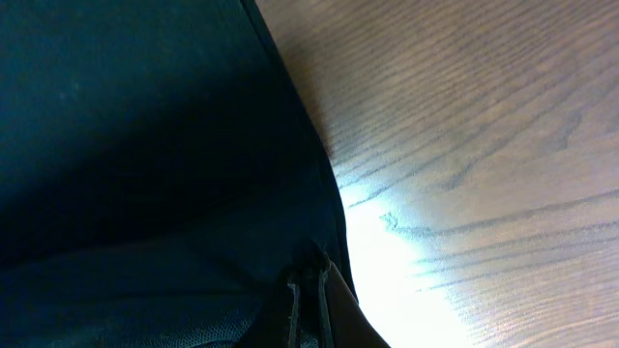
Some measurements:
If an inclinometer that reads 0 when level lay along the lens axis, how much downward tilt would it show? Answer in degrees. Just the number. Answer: 68
